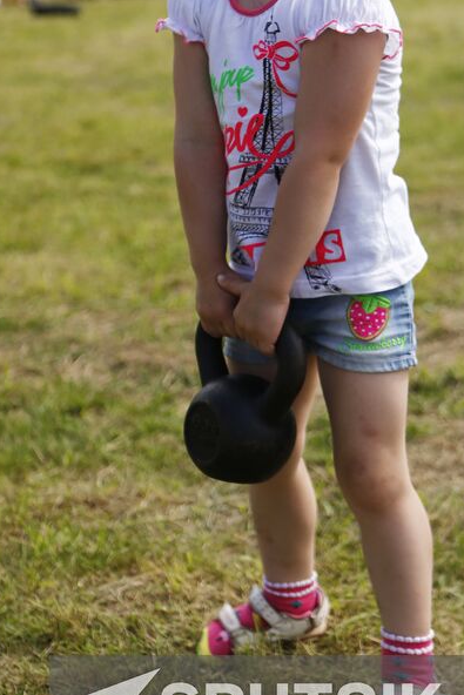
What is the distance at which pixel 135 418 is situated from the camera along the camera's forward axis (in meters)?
3.49

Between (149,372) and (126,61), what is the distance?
722 centimetres

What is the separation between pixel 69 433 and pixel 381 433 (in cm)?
153

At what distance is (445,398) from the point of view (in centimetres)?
358

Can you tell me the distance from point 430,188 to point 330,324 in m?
4.00

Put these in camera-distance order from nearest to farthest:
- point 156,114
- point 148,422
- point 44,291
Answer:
point 148,422
point 44,291
point 156,114

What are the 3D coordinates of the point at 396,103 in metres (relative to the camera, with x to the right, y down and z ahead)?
(0.30, -0.44, 2.07)

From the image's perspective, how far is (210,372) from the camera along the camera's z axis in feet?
7.01

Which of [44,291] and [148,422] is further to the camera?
[44,291]

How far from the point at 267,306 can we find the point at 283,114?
324 millimetres

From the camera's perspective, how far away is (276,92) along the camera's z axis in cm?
192

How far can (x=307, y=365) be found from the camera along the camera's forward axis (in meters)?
2.09

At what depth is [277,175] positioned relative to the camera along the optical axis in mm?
1981

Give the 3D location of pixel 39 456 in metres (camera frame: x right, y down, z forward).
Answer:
(-0.53, 0.30, 3.25)

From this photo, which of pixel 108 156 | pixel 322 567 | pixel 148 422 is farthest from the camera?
pixel 108 156

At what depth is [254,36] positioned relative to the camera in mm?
1907

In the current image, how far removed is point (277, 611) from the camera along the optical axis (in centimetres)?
247

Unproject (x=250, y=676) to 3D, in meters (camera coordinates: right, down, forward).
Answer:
(0.04, 0.66, 2.40)

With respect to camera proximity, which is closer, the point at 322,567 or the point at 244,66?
the point at 244,66

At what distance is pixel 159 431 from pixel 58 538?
0.66 metres

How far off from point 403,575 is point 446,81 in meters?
7.42

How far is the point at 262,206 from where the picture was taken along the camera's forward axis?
2.01 m

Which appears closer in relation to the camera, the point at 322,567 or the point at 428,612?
the point at 428,612
